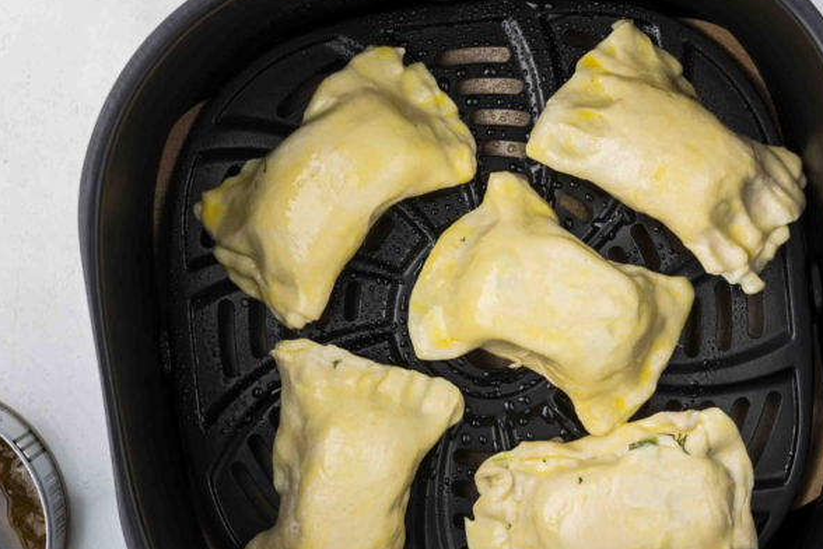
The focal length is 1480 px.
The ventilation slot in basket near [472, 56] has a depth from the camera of 49.7 centimetres.
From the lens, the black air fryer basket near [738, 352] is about 49.5 centimetres away.
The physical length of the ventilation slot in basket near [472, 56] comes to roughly 2.6 centimetres.
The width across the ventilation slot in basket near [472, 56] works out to 0.6 centimetres.
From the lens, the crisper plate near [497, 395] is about 50.0 centimetres away.
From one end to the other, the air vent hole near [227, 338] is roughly 2.7 centimetres.
